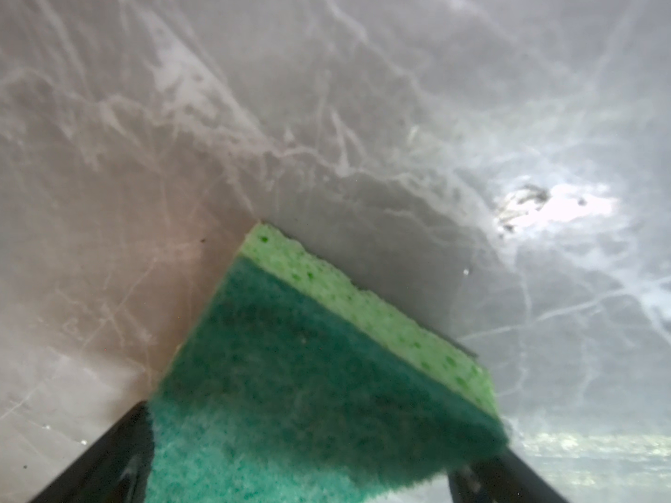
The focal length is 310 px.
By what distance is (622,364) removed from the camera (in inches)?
3.44

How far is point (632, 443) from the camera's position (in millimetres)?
103

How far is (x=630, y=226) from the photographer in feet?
0.23

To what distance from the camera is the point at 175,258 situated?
0.08m

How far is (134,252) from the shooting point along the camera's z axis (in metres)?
0.07

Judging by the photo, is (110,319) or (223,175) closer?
(223,175)

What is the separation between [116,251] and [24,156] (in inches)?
1.09

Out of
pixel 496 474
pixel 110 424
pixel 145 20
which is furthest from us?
pixel 110 424

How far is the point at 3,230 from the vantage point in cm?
7.3

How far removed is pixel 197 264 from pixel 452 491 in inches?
3.69

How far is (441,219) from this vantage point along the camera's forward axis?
0.07m

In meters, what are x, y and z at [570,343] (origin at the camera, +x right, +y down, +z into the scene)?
(0.056, 0.021, 0.085)

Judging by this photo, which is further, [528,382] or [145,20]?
[528,382]

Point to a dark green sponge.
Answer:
[297,362]

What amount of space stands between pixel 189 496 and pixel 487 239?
0.371ft

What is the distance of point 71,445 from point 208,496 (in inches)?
3.29

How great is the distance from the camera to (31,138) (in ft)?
0.20

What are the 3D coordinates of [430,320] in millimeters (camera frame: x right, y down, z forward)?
(23, 16, 83)
